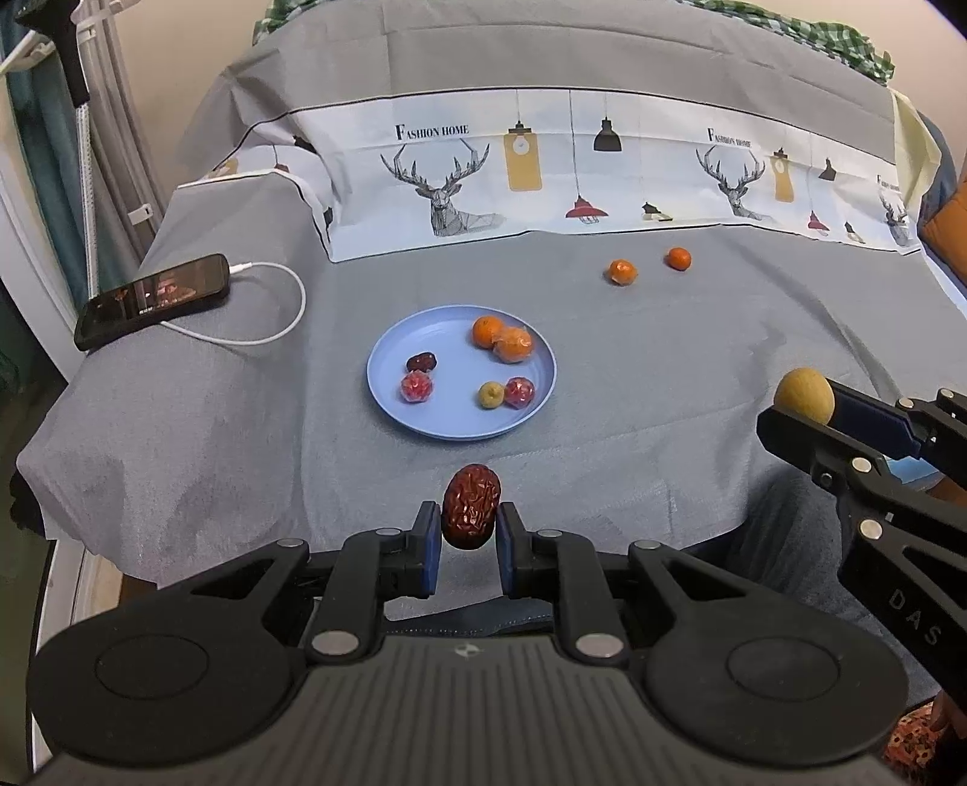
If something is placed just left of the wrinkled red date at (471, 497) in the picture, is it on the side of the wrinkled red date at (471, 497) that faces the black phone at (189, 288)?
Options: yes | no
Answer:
yes
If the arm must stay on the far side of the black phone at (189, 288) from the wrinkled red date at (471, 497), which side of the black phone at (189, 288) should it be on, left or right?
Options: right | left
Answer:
left
